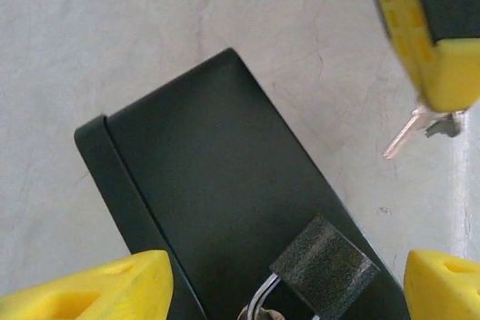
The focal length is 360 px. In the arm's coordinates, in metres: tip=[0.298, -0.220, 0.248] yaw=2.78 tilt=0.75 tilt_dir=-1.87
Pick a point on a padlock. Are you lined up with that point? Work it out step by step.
Padlock: at (324, 265)
Spot straight below the gripper: (294, 261)
Offset right in the image: about 0.011 m
Offset up in the image: about -0.001 m
Image right, in the arm's axes = (cos(yaw), sin(yaw)) = (cos(2.78), sin(2.78)) = (-0.935, 0.354)
Image up, in the arm's axes = (-sin(yaw), cos(yaw)) = (-0.354, -0.935)
Move = offset right * image right + offset up * image up = 0.011 * (-0.935, 0.354) + (-0.001) * (-0.354, -0.935) = (-0.010, 0.005) m
New position = tip + move = (0.298, -0.220) + (-0.010, 0.005) = (0.288, -0.215) m
Length of the move = sqrt((-0.010)^2 + 0.005^2) = 0.011 m
Lined up (within 0.02 m)? 0.011 < 0.02, so yes
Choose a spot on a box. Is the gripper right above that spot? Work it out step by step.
Box: at (209, 188)
Spot straight below the gripper: (294, 261)
Offset right in the image: about -0.036 m
Offset up in the image: about 0.029 m
Image right, in the arm's axes = (cos(yaw), sin(yaw)) = (cos(2.78), sin(2.78)) = (-0.935, 0.354)
Image up, in the arm's axes = (-sin(yaw), cos(yaw)) = (-0.354, -0.935)
Move = offset right * image right + offset up * image up = -0.036 * (-0.935, 0.354) + 0.029 * (-0.354, -0.935) = (0.023, -0.040) m
New position = tip + move = (0.298, -0.220) + (0.023, -0.040) = (0.321, -0.260) m
Length of the move = sqrt(0.023^2 + (-0.040)^2) = 0.046 m
Lined up (within 0.02 m)? 0.046 >= 0.02, so no
